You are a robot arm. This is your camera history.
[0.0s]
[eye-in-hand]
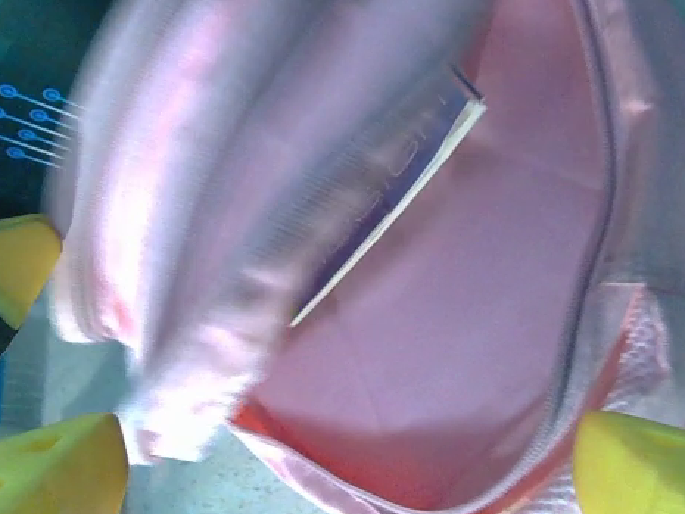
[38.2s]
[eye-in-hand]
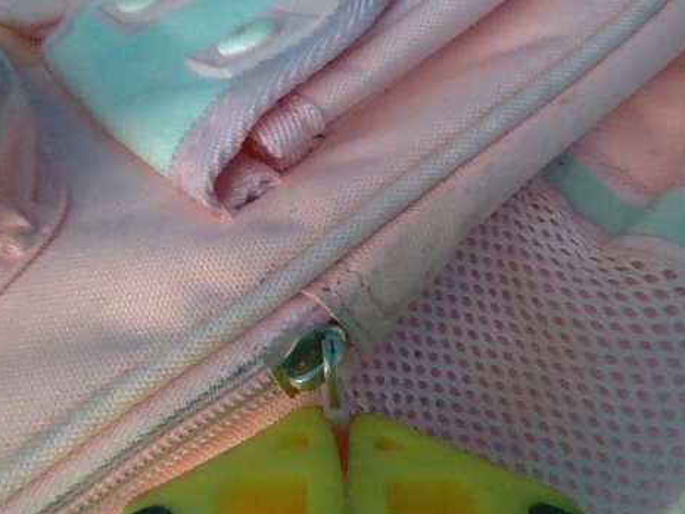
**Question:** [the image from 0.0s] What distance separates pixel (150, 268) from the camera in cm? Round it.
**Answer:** 18

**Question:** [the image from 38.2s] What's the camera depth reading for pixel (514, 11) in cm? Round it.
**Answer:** 12

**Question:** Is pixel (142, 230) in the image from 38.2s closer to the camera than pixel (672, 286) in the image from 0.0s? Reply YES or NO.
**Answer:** YES.

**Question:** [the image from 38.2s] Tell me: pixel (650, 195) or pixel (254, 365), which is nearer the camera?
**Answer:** pixel (254, 365)

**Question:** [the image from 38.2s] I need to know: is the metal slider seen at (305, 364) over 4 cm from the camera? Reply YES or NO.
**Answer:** YES.

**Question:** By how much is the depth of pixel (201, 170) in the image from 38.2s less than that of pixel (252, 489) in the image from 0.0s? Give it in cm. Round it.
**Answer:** 27

